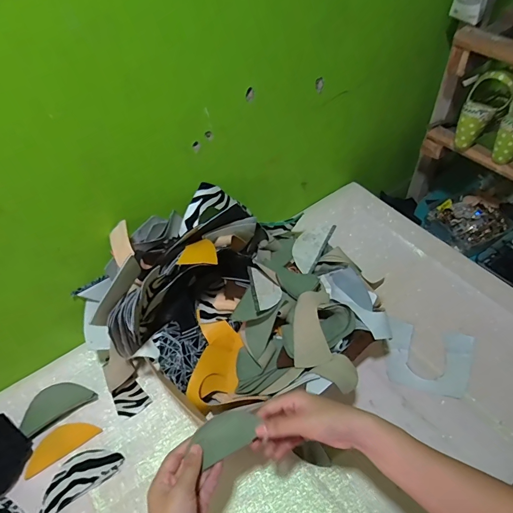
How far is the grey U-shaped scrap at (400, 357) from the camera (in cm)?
64.7
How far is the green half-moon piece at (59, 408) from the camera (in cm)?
59.5
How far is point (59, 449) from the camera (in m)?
0.571
